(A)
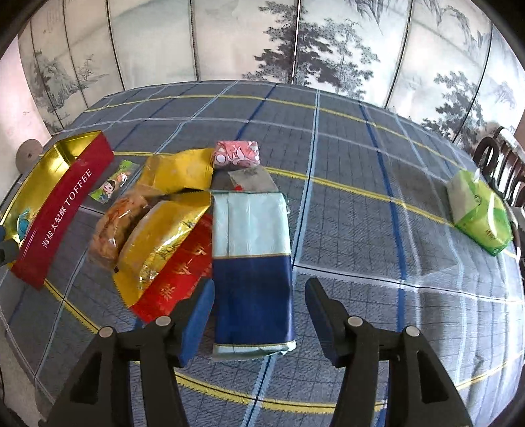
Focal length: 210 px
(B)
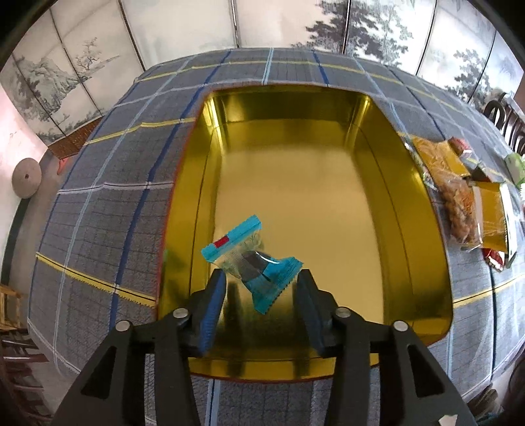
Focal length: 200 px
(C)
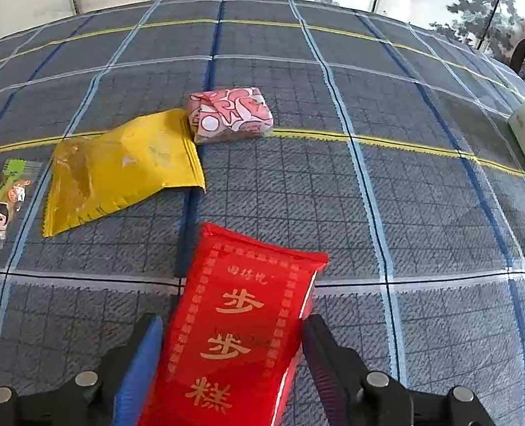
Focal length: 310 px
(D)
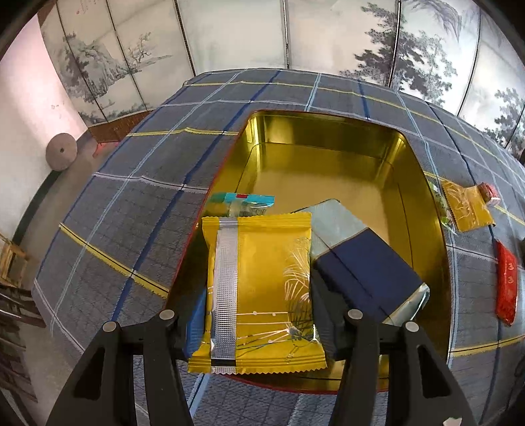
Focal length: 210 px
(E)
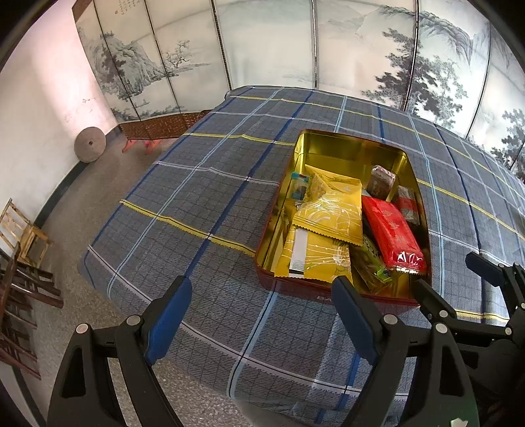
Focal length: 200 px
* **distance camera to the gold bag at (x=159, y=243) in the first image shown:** 129mm
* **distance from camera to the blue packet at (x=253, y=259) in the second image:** 127mm
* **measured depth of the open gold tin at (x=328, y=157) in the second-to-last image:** 226mm
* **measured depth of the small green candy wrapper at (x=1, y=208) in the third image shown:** 131mm
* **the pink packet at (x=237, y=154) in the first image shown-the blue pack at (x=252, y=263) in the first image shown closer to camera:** The blue pack
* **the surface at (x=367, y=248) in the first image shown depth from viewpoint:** 174mm
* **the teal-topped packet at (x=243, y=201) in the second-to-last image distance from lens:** 169mm
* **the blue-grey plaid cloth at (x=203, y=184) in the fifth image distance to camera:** 309mm
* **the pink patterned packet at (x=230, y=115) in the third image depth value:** 175mm
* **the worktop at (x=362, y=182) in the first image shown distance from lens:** 229mm
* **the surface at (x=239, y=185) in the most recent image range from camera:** 299mm
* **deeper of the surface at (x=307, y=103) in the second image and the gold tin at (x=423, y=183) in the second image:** The surface at (x=307, y=103) in the second image
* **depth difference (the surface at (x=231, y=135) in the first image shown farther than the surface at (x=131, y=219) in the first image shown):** 111mm
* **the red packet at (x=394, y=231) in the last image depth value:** 168mm
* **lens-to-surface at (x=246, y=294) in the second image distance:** 137mm
